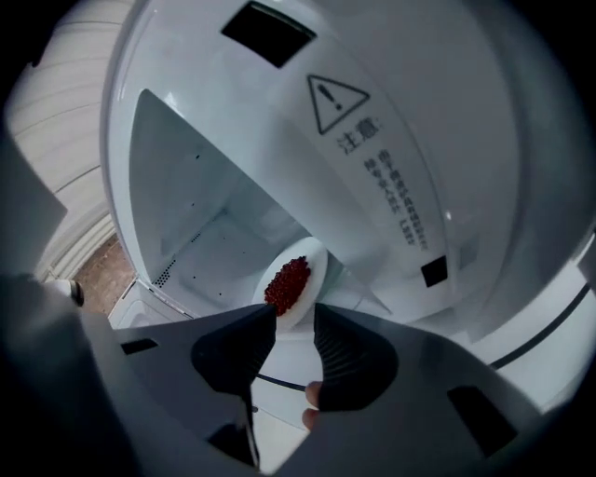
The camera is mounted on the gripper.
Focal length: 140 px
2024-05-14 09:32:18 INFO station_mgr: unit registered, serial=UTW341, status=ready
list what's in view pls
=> Gripper jaws, white machine with warning label, white dish, small red items, fingertips
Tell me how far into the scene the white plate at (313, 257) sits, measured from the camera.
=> Close to 7.3 in.
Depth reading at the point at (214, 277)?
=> Looks like 10.6 in.
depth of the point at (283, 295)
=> About 7.0 in from the camera.
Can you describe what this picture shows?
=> A wide-angle gripper view looking into an open compartment of a white machine, where a white dish holds a pile of small dark red items.
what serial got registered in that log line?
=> The registered serial is UTW341.
